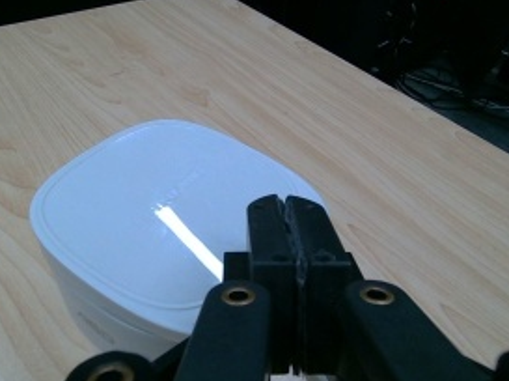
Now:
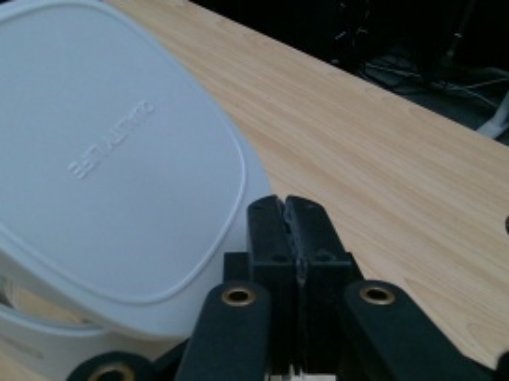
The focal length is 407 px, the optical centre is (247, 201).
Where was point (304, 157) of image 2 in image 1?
[348, 172]
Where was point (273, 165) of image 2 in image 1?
[316, 176]
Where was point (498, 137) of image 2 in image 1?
out of view
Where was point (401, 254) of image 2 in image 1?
[438, 279]
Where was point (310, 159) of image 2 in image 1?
[353, 174]
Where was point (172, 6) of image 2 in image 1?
[226, 7]
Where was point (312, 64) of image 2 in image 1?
[360, 77]
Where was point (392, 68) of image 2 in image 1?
[432, 81]
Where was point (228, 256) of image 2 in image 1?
on the gripper
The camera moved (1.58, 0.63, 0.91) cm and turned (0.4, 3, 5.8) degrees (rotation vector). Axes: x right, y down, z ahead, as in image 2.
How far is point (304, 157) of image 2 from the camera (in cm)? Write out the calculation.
Match in image 1: (348, 172)
Lens distortion: small
Without the rotation = (348, 172) rotated by (-0.4, -3, -5.8) degrees = (322, 166)
Shift in x = 322 - 304 = 18 px
Pixels from centre = 322 - 247 = 75 px
Depth = (focal length * move right - pixels from centre * move ahead) / shift = (407 * 1.58 - 75 * 0.91) / 18 = (643.06 - 68.25) / 18 = 574.81 / 18 = 31.9 cm
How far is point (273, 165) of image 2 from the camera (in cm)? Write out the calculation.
Match in image 1: (316, 176)
Lens distortion: small
Without the rotation = (316, 176) rotated by (-0.4, -3, -5.8) degrees = (292, 173)
Shift in x = 292 - 273 = 19 px
Pixels from centre = 292 - 247 = 45 px
Depth = (focal length * move right - pixels from centre * move ahead) / shift = (407 * 1.58 - 45 * 0.91) / 19 = (643.06 - 40.95) / 19 = 602.11 / 19 = 31.7 cm
